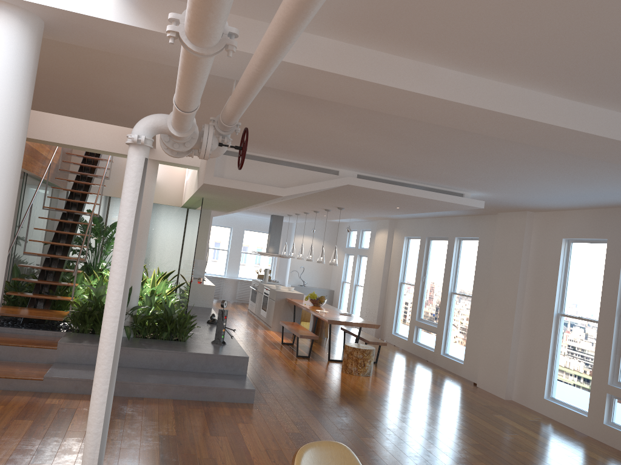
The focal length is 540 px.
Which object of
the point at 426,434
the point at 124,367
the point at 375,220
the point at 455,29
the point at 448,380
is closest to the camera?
the point at 455,29

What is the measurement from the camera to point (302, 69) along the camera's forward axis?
2.83 meters

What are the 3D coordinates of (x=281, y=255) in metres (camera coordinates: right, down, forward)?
(-0.67, 0.53, 12.54)

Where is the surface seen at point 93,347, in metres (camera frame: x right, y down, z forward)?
(-2.37, 1.26, 5.89)

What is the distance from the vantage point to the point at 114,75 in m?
3.69

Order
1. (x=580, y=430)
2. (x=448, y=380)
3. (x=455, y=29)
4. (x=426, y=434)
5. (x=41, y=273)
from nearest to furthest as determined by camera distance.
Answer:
(x=455, y=29)
(x=426, y=434)
(x=580, y=430)
(x=41, y=273)
(x=448, y=380)

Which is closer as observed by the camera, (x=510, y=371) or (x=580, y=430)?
(x=580, y=430)

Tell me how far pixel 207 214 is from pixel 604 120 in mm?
8156

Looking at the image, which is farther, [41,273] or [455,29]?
[41,273]

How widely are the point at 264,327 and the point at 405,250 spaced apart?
11.3 feet

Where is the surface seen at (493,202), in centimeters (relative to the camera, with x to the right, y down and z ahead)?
(249, -41, 731)

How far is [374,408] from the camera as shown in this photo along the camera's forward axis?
6210mm

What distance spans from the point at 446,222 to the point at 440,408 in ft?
14.1

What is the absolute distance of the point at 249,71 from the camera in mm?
2264

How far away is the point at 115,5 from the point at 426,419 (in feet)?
17.2

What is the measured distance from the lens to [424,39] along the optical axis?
2.65 meters

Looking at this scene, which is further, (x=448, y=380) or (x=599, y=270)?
(x=448, y=380)

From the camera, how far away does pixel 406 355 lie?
33.7 ft

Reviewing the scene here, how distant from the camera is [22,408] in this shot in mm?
4692

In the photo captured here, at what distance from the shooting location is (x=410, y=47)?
277cm

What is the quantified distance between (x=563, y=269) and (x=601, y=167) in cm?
304

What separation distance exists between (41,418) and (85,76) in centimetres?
284

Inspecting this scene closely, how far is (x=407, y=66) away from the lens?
2.93 m
